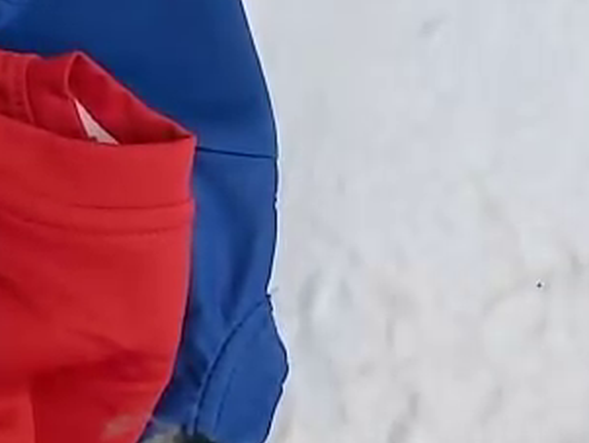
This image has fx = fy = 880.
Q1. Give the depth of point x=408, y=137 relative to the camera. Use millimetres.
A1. 325 millimetres.

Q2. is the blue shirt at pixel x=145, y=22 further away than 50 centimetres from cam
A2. No.

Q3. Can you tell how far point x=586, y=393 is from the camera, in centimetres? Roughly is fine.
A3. 30 centimetres.

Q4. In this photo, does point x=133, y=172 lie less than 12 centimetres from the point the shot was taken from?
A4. No.

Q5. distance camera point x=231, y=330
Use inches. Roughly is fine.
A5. 11 inches.

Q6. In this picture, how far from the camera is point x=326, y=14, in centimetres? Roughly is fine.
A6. 34 centimetres.

